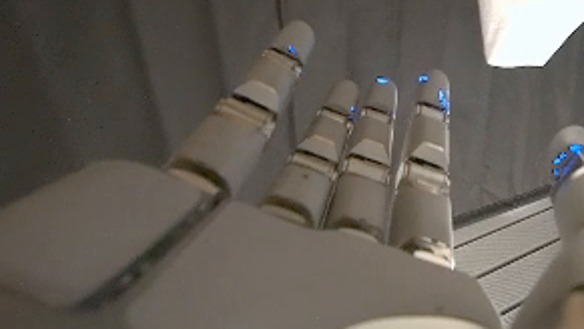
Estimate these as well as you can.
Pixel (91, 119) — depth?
Approximately 62.2 cm.

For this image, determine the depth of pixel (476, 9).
Approximately 70.5 cm.

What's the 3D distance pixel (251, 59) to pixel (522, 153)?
Approximately 57.1 cm.

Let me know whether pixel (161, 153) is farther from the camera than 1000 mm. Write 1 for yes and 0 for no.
0

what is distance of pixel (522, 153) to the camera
Approximately 84.5 cm.

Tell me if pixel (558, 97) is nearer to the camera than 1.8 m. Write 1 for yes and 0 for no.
1

